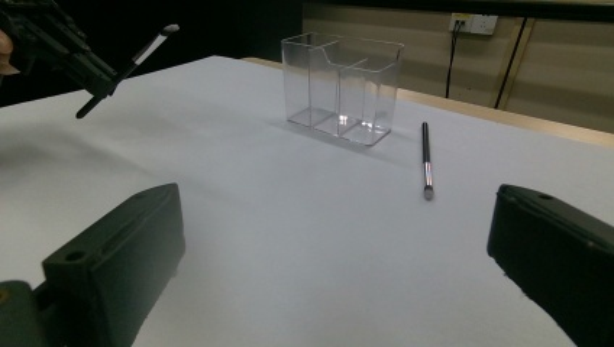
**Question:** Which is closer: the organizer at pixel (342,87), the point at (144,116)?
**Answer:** organizer at pixel (342,87)

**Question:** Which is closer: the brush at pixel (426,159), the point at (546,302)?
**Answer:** point at (546,302)

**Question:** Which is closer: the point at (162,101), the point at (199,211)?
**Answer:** point at (199,211)

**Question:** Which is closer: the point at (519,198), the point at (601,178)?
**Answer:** point at (519,198)

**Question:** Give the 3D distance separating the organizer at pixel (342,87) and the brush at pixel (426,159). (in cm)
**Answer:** 12

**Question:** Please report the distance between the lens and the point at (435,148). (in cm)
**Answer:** 35

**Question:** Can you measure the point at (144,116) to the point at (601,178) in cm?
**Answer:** 53

